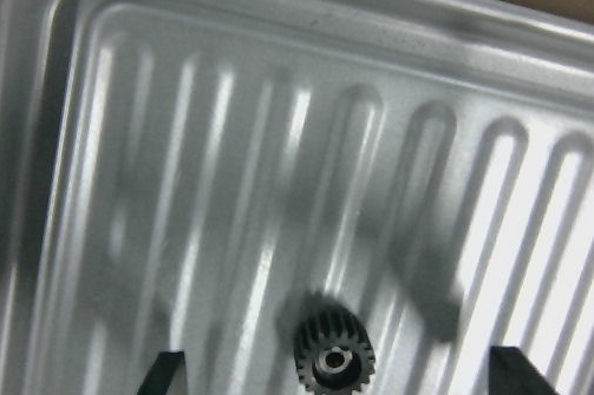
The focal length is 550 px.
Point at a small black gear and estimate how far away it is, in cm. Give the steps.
Position in the image: (334, 357)
Edge pixels: (295, 360), (371, 345)
Apparent span = √((371 - 295)² + (360 - 345)²) = 77 px
Real span ≈ 2.1 cm
Depth = focal length × real span / apparent span = 550 × 2.1 / 77 = 15.0 cm
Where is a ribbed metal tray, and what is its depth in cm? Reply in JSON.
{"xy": [233, 127], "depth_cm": 14.4}
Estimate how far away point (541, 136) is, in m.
0.150
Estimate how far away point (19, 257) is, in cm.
14.7
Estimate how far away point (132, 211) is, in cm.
14.6
